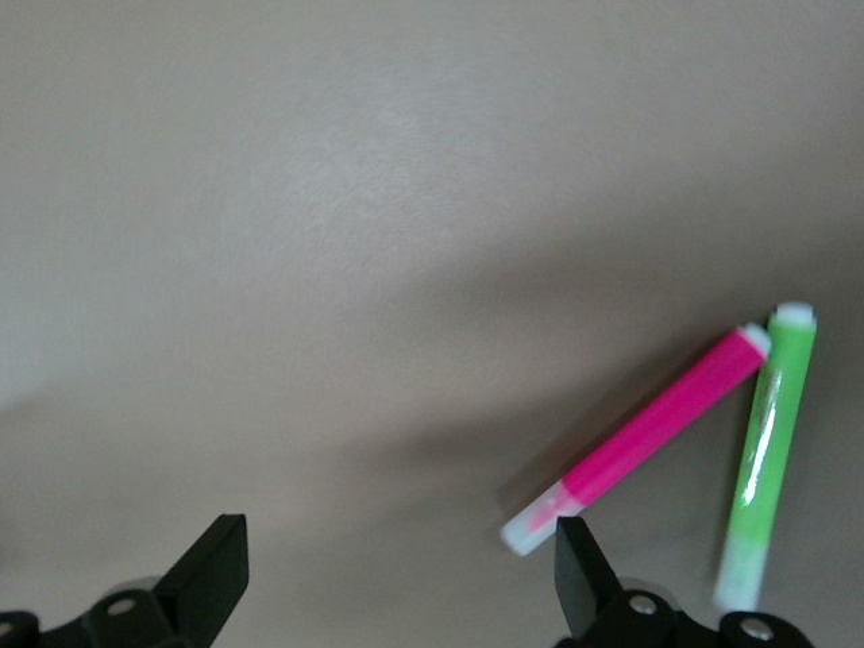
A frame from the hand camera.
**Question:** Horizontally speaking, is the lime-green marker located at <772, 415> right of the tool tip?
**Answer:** Yes.

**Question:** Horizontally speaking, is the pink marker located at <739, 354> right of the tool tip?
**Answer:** Yes.

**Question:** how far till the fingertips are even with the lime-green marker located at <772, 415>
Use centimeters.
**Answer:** 3.6

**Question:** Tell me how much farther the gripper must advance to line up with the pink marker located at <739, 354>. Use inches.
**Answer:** 1.3

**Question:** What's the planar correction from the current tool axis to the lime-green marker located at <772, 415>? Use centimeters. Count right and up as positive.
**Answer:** (13.8, 2.7)

